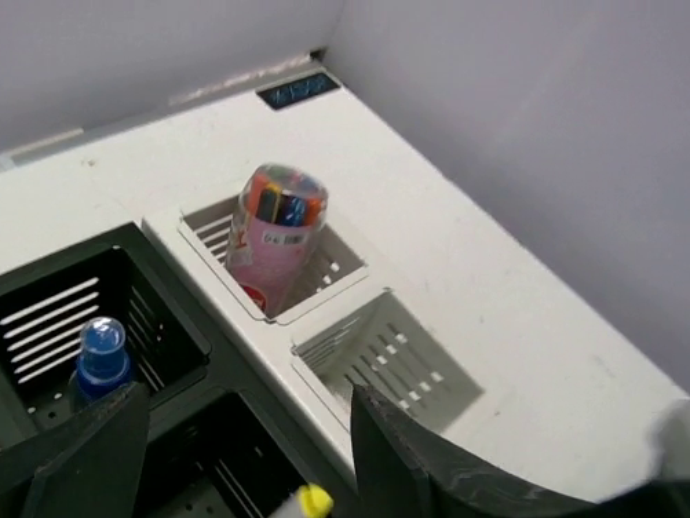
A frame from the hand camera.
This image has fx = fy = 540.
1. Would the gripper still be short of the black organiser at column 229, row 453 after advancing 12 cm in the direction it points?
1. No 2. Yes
1. No
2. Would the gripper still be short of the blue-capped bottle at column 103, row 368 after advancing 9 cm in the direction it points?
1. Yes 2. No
2. No
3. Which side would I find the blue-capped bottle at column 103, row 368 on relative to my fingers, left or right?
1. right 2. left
2. left
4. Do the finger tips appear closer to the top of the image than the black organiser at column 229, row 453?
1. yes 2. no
1. yes
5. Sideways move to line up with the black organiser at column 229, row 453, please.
1.4 cm to the left
